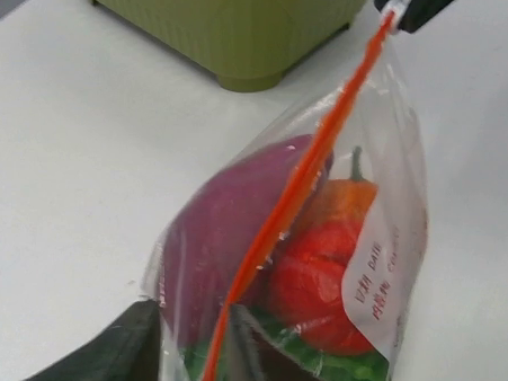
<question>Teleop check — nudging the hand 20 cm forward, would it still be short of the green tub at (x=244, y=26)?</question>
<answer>Yes</answer>
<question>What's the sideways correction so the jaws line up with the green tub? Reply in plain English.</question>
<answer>Maybe 3.6 cm to the right.</answer>
